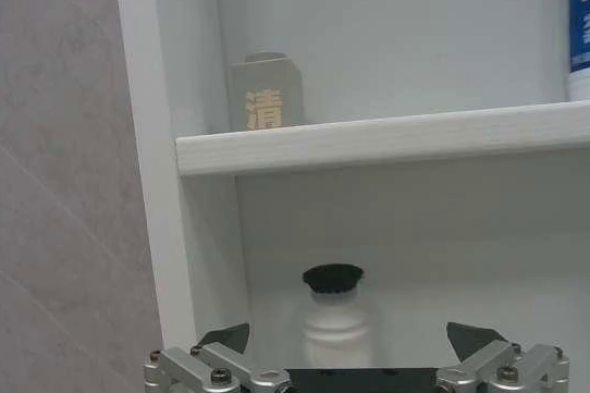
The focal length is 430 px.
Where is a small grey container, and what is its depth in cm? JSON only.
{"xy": [268, 90], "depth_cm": 22.6}
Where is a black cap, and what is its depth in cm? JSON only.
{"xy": [333, 279], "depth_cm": 25.0}
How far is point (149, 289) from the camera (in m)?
0.309
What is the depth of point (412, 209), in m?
0.289
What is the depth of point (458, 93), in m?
0.271
